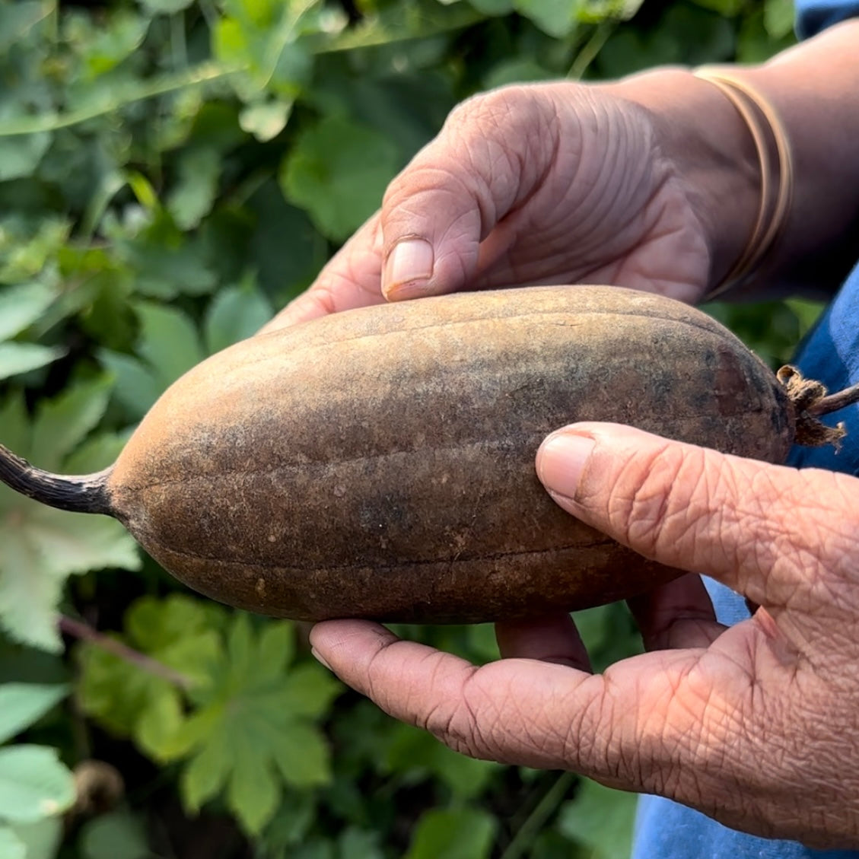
What distance is the gold bangle bracelet @ (784, 165) from the camera at in centimetres? No need to be exact. Tell me briefly. It's roughly 39 centimeters from the lens.
